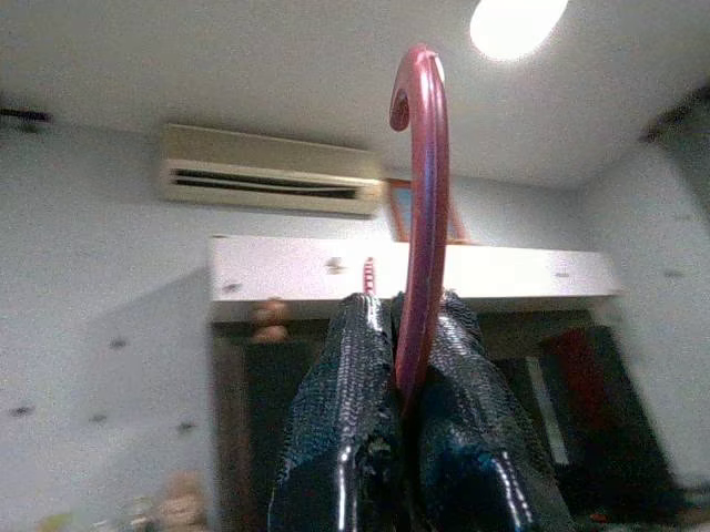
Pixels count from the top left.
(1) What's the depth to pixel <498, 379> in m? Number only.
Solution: 0.066
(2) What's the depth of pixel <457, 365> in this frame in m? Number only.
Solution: 0.065
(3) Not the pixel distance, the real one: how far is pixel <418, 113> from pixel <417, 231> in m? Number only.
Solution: 0.018
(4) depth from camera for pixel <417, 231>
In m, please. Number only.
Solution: 0.062
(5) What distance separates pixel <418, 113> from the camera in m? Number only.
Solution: 0.066
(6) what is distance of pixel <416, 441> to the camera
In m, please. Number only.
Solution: 0.063
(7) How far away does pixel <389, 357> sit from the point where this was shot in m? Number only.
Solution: 0.068
